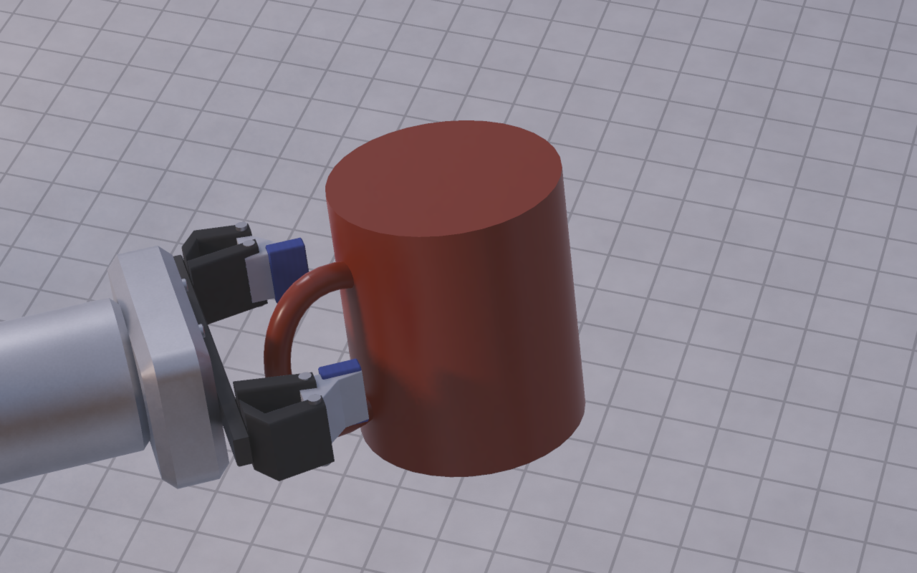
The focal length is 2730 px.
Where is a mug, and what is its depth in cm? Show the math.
Pixel: (451, 296)
Edge pixels: (399, 130), (433, 475)
Span in the image = √((433 - 399)² + (475 - 130)²) = 347 px
Actual span ≈ 12.8 cm
Depth = focal length · actual span / span in the image = 2730 · 12.8 / 347 = 100.7 cm
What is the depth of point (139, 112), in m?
2.729
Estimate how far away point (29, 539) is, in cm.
229.4
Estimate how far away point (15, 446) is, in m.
0.951
